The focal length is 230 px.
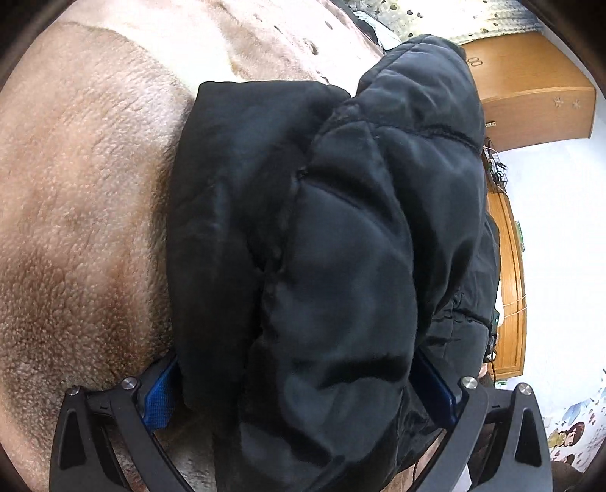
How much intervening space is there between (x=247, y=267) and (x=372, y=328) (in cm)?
4.3

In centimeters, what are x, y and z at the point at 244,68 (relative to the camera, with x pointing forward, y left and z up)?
(11.8, 4.0, 14.0)

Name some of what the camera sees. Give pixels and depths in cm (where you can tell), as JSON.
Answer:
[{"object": "black puffer jacket", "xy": [321, 235], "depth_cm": 6.4}, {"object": "wooden cabinet", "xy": [530, 98]}]

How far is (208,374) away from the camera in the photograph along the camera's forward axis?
70 mm

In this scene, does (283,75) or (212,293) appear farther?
(283,75)

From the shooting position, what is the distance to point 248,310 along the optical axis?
0.07 m

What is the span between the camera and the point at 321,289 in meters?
0.06

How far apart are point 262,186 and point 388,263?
1.91 inches

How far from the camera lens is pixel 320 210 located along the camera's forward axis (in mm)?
65

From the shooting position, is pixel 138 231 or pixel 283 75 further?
pixel 283 75

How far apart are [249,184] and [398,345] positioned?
0.07 metres

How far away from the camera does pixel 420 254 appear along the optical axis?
0.228 feet

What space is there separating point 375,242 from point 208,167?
64 millimetres

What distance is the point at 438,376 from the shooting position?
0.235 ft

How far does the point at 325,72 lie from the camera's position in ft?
0.72

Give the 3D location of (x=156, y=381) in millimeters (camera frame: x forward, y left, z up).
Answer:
(64, 51, -41)

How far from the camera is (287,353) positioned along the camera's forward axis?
0.06 metres
